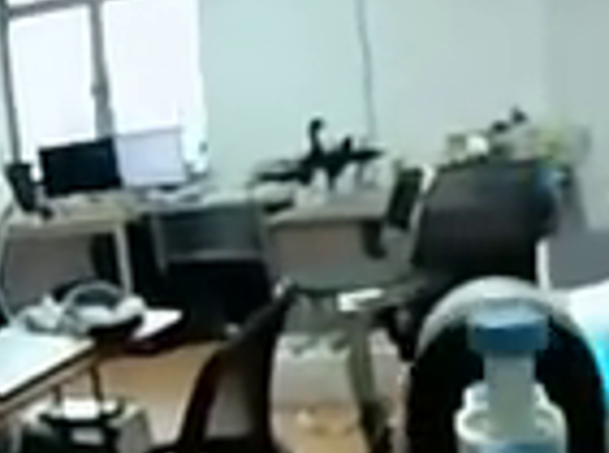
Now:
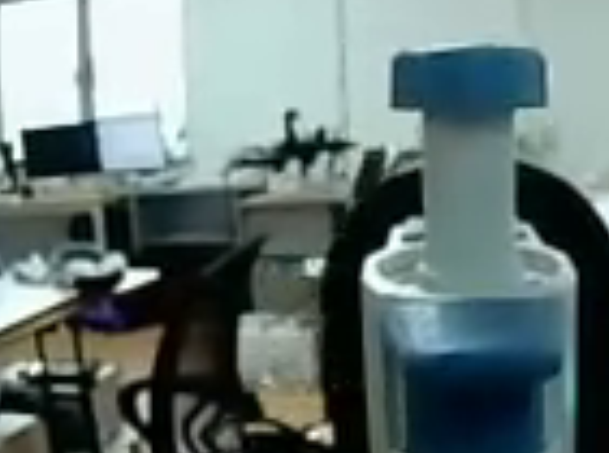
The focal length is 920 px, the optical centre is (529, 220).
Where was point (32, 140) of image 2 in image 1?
[50, 158]
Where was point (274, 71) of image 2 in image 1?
[295, 78]
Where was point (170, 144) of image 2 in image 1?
[192, 157]
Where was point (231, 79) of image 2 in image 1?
[251, 89]
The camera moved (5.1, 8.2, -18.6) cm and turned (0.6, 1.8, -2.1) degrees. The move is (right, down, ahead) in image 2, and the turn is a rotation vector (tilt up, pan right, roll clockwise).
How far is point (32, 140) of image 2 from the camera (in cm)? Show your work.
Same point in image 1: (50, 158)
Lens distortion: too large to triangulate
Depth ≈ 541.0 cm
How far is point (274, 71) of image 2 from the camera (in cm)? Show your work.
Same point in image 1: (295, 78)
Lens distortion: too large to triangulate
Depth ≈ 531.9 cm
